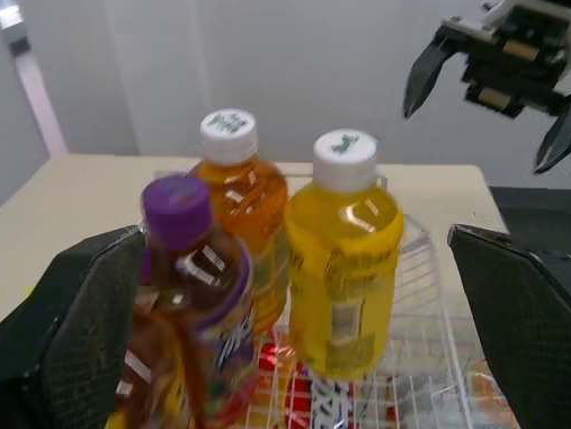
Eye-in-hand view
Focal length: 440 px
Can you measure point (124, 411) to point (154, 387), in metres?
roughly 0.016 metres

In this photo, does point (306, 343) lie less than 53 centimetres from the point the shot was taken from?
yes

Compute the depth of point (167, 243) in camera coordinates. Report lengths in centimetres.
roughly 19.0 centimetres

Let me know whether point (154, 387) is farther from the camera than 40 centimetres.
no

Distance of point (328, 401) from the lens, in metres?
roughly 0.327 metres

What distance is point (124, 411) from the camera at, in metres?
roughly 0.181 metres

